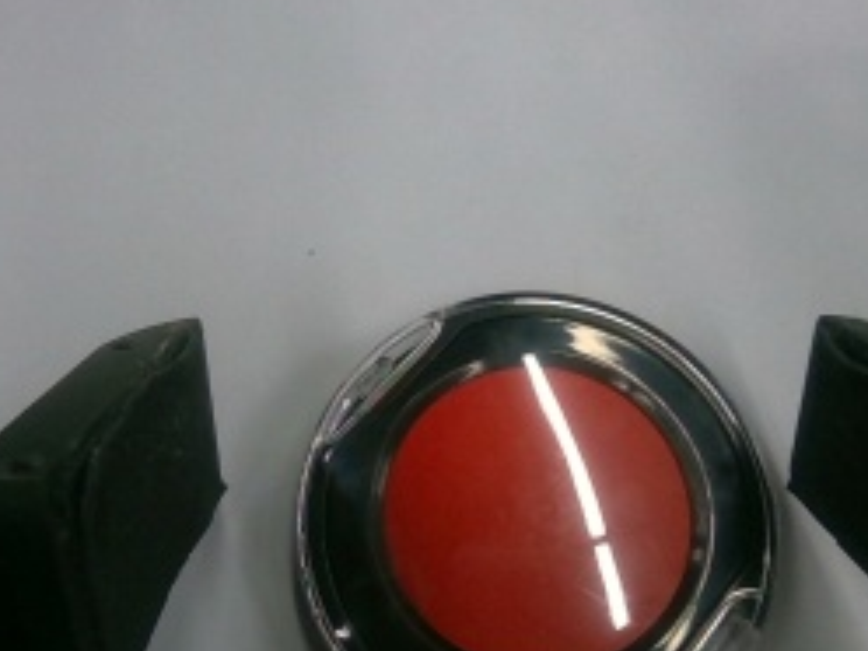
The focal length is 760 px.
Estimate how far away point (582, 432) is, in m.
0.103
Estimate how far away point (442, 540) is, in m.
0.098
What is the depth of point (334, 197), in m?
0.125
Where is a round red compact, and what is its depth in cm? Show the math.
Location: (537, 533)
Edge pixels: (299, 532), (771, 532)
Size in the image = 771 - 299 = 472 px
True size ≈ 6.2 cm
Depth = focal length × true size / size in the image = 760 × 6.2 / 472 = 10.0 cm
